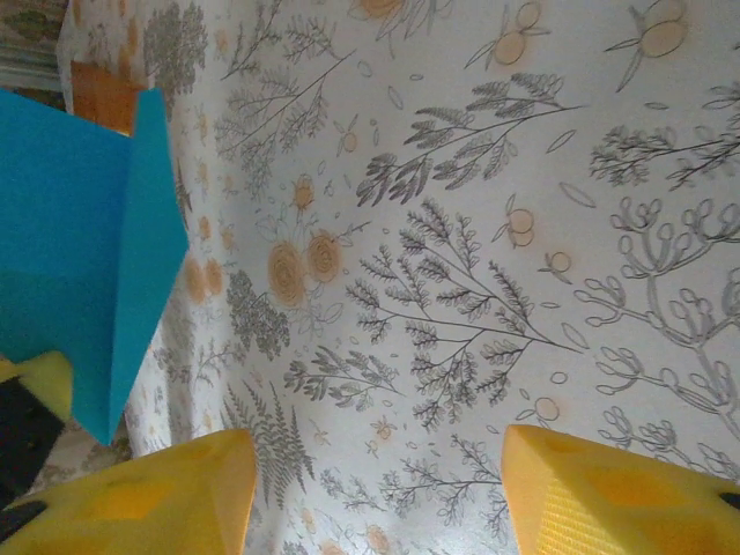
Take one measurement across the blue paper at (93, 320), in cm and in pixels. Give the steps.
Physical size ~ 18.8 cm
Opposite edges: (93, 124), (93, 434)
Size in pixels = 434 - 124 = 310 px
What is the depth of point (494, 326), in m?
0.178
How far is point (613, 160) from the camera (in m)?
0.138
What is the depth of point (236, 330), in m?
0.344
